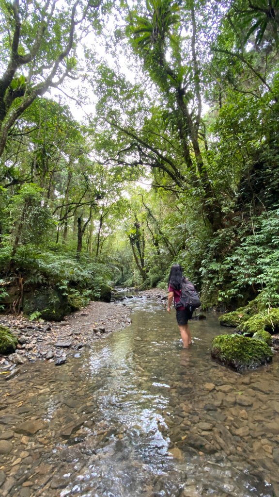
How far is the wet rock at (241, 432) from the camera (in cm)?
240.6
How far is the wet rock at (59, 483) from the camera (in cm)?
184.0
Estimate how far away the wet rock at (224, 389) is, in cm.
329.4
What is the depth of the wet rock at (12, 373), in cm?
390.4
